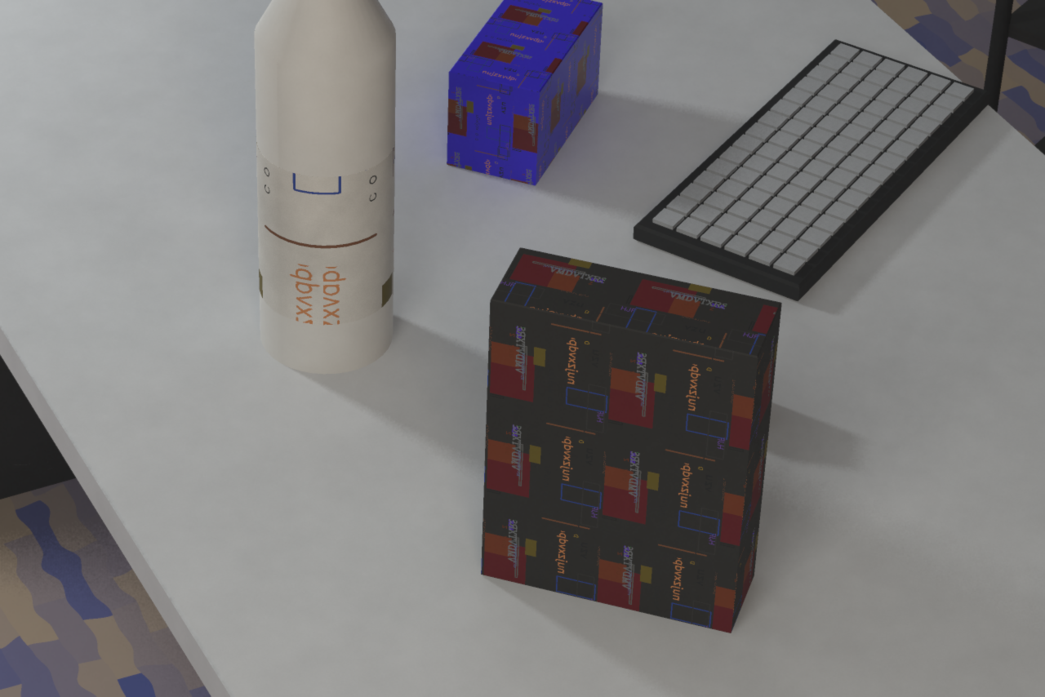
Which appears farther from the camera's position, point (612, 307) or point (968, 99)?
point (968, 99)

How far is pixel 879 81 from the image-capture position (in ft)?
7.768

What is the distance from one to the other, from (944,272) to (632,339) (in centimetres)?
47.1

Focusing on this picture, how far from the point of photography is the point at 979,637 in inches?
75.05

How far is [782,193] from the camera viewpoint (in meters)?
2.245

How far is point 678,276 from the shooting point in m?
2.191

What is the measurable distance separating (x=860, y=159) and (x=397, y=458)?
46.0 cm

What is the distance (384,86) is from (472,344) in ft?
0.716

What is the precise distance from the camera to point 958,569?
1.955 meters

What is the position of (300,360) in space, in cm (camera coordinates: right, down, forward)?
(-14.5, 0.8, 208.6)

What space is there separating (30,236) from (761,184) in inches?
20.12

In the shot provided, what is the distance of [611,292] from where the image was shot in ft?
5.972

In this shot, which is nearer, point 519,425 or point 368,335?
point 519,425

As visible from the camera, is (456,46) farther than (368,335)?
Yes

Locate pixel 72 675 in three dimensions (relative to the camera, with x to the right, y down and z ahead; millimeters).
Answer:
(-412, 299, 2930)

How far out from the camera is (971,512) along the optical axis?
1.999m

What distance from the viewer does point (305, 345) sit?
207.8cm
